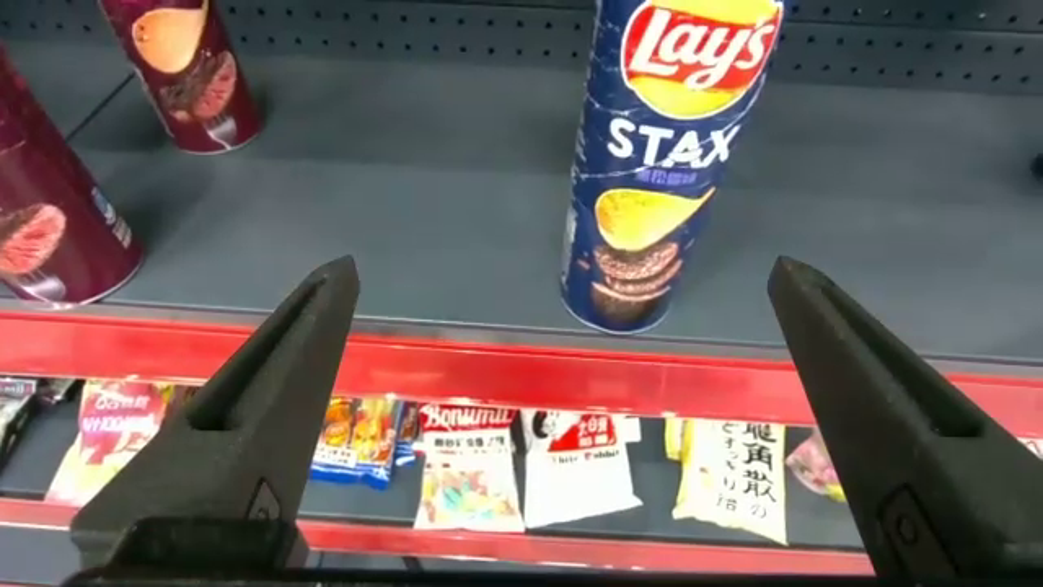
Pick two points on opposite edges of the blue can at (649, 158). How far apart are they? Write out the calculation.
Physical span ≈ 6.1 cm
Edge pixels: (576, 148), (723, 170)
Span in the image = √((723 - 576)² + (170 - 148)²) = 149 px
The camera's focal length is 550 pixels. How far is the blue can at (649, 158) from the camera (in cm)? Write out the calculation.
Depth = focal length · physical span / span in the image = 550 · 6.1 / 149 = 22.5 cm
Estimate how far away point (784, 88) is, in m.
0.492
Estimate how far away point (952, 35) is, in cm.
46.4
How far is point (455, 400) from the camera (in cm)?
31.2
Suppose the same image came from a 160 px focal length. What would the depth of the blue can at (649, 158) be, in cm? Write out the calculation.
Depth = focal length · physical span / span in the image = 160 · 6.1 / 149 = 6.6 cm
